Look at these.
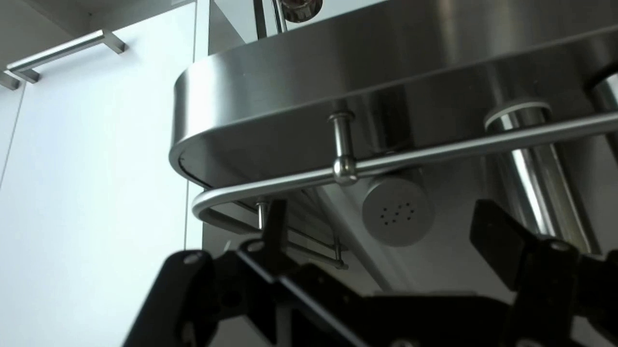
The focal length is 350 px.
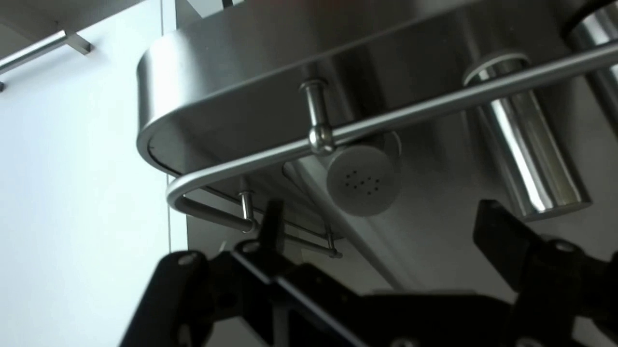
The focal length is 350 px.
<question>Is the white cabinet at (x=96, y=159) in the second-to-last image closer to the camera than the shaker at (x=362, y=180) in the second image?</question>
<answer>nope</answer>
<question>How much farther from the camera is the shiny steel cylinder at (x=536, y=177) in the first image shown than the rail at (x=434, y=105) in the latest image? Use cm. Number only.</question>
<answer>2.6</answer>
